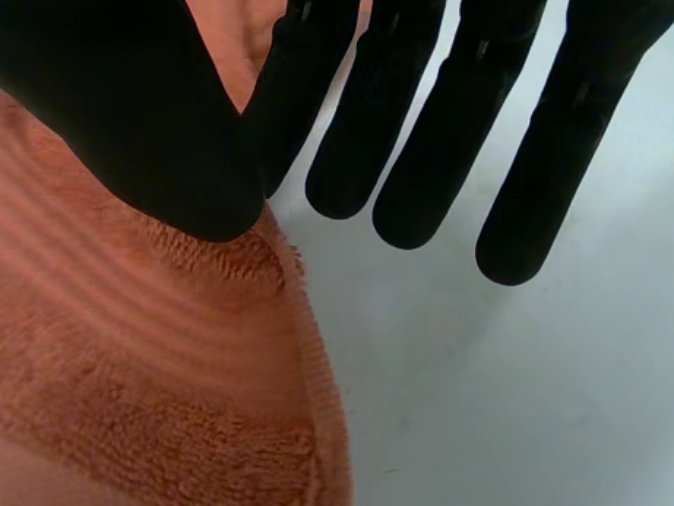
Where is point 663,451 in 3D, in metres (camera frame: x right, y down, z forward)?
(0.099, 0.060, 0.174)

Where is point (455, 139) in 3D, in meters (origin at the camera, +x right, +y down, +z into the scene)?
(0.026, -0.025, 0.128)

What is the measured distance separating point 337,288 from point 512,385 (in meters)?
0.06

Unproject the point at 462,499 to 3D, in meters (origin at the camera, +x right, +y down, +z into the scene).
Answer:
(0.035, 0.069, 0.160)

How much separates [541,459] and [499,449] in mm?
13

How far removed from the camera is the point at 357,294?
17.7 centimetres

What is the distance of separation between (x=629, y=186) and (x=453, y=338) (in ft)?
0.34

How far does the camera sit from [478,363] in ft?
0.57

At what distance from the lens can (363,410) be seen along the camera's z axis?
164 millimetres

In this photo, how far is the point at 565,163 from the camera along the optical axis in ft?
0.39

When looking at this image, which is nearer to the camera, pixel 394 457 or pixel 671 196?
pixel 394 457

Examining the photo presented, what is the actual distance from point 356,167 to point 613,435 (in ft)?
0.38

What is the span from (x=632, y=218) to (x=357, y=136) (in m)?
0.13

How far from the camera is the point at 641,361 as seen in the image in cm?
18.6

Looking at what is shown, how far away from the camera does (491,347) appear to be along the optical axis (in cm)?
17.7

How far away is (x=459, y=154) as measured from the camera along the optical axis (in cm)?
12.9

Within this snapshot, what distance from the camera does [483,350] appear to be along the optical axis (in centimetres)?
17.6

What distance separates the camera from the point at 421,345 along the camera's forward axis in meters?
0.17

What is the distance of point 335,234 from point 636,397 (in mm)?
108
